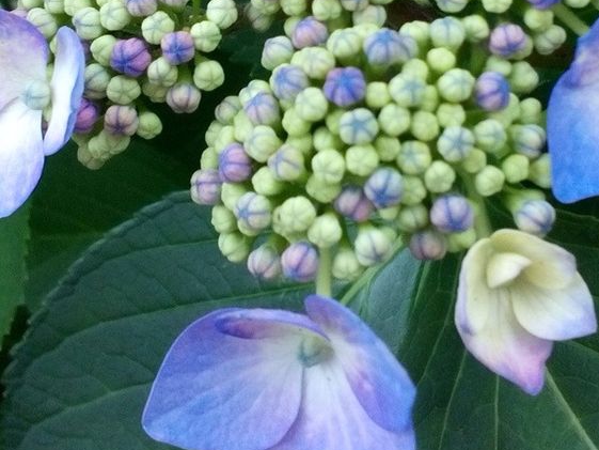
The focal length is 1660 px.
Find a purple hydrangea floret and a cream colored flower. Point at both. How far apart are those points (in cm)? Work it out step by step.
Purple hydrangea floret: at (296, 408), depth ≈ 19.8 cm
Cream colored flower: at (520, 304), depth ≈ 18.7 cm
Offset across the image ≈ 3.0 cm
Depth offset = 19.8 - 18.7 = 1.1 cm
Distance = √(offset across the image² + depth offset²) = √(3.0² + 1.1²) = 3.2 cm
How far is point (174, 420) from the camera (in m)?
0.192
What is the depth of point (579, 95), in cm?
19.1
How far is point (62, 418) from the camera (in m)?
0.241
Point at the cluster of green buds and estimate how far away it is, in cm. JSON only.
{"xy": [373, 149], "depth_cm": 18.7}
